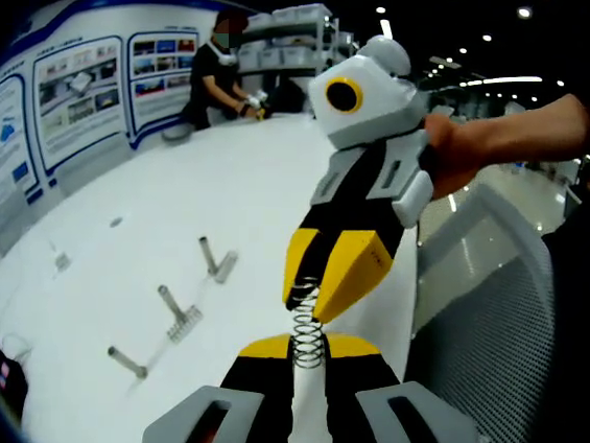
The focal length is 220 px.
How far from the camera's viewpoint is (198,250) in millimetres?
326

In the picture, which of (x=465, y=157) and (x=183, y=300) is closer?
(x=465, y=157)

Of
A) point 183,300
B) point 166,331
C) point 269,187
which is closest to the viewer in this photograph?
point 166,331

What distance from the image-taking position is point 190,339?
0.203 meters

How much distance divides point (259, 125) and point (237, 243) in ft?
3.432

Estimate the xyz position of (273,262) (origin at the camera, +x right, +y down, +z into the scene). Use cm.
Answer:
(-3.1, 5.8, 30.7)

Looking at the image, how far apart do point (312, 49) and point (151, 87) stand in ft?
6.027

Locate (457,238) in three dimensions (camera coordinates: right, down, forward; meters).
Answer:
(0.242, 0.023, 0.265)

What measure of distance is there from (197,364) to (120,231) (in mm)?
353

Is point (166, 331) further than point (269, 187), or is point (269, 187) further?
point (269, 187)

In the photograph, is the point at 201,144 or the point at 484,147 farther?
the point at 201,144

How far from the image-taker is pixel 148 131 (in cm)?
181.7

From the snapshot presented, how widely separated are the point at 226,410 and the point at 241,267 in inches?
10.05

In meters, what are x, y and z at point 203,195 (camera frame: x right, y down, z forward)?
(-0.211, -0.060, 0.476)

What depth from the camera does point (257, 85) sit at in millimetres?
3218

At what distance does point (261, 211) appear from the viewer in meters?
0.418

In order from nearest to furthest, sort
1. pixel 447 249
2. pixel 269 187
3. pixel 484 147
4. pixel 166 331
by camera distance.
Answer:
1. pixel 484 147
2. pixel 166 331
3. pixel 447 249
4. pixel 269 187

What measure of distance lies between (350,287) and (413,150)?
89 mm

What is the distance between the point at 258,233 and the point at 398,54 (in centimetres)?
31.5

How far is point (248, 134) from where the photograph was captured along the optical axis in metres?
1.010

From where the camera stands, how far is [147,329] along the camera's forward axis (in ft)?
0.666

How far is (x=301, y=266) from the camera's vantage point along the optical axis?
0.390ft

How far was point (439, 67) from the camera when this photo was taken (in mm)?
3876
